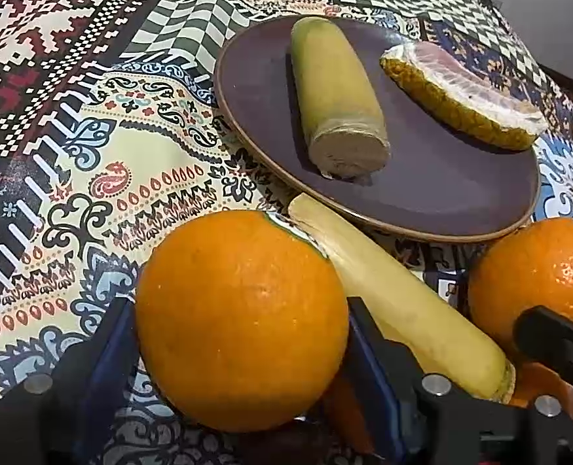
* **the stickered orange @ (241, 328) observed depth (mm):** 88
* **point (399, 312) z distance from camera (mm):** 128
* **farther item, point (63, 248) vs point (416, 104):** point (416, 104)
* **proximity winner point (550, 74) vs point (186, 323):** point (186, 323)
